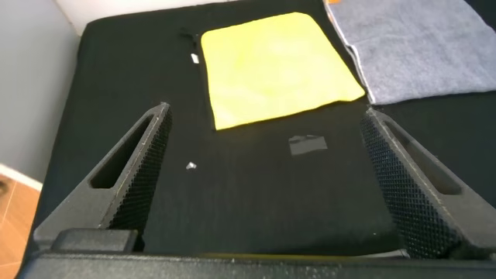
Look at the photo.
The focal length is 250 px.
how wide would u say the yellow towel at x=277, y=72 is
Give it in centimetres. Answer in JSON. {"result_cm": 26.8}
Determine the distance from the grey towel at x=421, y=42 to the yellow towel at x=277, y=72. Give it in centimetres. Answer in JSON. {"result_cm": 30.9}
